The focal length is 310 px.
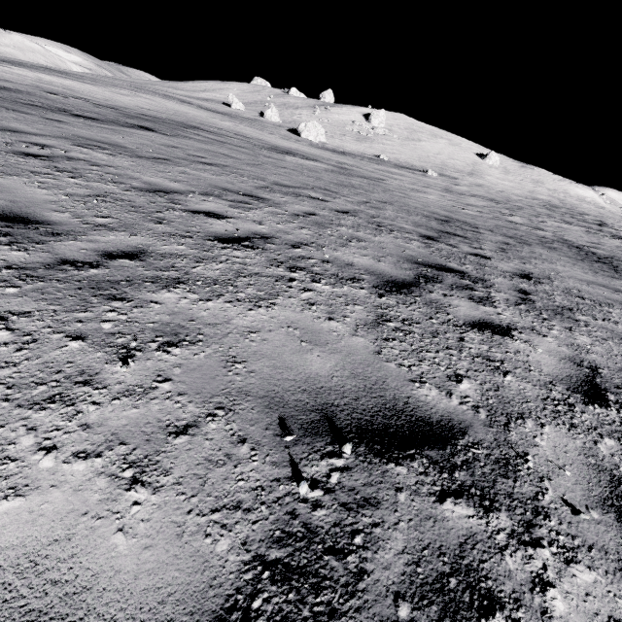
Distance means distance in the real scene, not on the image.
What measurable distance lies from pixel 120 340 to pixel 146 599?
4.47 feet

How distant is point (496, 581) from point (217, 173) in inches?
328

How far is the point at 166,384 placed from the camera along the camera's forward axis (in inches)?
68.2

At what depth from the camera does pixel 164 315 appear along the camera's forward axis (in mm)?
2271

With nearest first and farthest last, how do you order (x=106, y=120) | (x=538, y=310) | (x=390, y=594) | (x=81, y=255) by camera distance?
(x=390, y=594), (x=81, y=255), (x=538, y=310), (x=106, y=120)

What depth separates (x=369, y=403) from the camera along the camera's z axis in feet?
6.55

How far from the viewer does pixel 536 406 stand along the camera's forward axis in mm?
2428

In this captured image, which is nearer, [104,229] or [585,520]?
[585,520]

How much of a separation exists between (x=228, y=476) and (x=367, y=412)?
91cm

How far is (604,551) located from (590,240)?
2383cm

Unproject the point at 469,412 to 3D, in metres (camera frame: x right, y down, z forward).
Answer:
(1.11, 0.71, 2.17)

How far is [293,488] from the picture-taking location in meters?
1.40

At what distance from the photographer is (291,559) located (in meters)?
1.18

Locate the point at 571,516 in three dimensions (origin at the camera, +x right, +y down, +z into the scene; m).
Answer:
(1.37, 1.08, 1.63)

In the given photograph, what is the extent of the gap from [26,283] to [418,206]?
1305cm

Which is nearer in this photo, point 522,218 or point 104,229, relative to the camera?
point 104,229

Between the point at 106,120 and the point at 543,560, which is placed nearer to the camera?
the point at 543,560

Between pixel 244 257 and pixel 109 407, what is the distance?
7.68ft

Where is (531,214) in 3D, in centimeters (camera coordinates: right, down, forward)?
(1776, -780, 2509)

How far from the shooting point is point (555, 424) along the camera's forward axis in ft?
7.52

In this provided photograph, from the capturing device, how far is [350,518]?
4.42 feet

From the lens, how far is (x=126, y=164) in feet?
20.0

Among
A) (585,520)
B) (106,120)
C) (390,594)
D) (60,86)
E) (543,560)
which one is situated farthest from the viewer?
(60,86)
